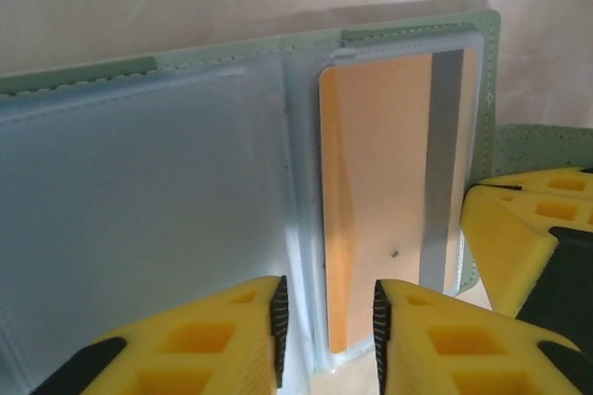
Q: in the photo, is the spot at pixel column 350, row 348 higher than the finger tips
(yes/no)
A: No
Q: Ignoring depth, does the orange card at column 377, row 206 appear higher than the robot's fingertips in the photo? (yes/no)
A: Yes
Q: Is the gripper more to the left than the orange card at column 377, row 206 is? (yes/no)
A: Yes
